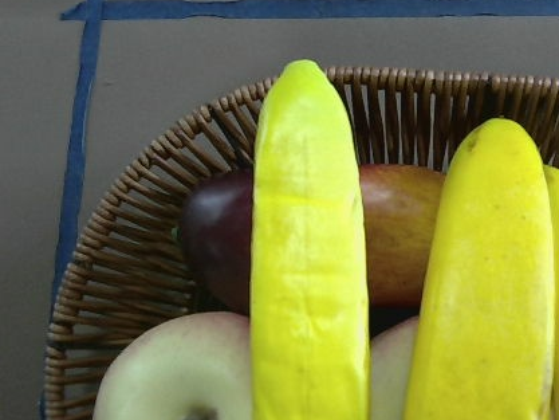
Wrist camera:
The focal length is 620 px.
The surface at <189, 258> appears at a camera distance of 24 cm.
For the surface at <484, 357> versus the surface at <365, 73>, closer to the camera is the surface at <484, 357>.
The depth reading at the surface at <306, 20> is 29 cm.
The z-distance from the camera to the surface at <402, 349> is 19 cm.
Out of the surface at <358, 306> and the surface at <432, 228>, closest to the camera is the surface at <358, 306>.
